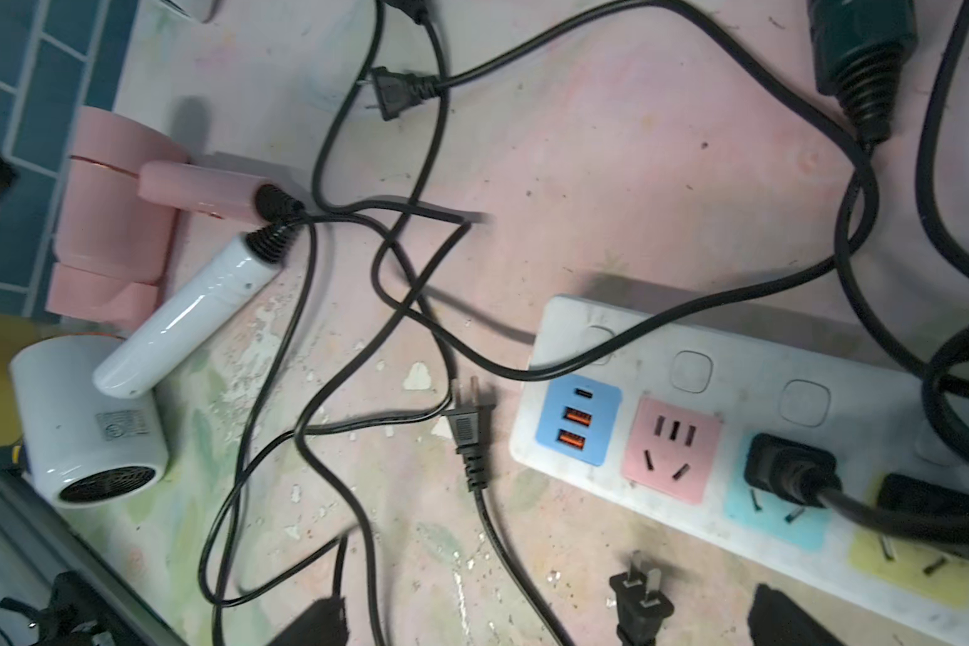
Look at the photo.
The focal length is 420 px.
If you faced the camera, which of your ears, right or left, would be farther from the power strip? right
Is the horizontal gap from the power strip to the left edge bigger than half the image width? yes
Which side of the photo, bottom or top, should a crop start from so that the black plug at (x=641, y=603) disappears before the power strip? bottom
